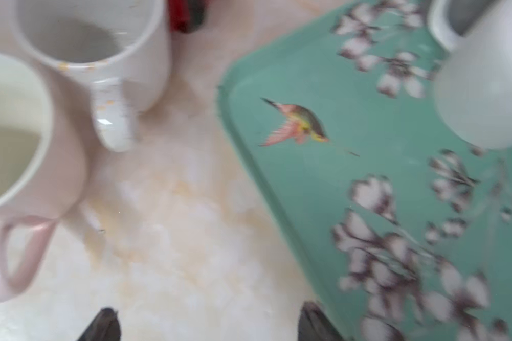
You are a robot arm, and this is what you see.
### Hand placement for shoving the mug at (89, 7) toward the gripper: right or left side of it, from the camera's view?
Left.

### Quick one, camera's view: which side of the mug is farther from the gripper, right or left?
Left.

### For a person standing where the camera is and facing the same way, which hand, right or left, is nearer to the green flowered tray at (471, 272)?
Right.

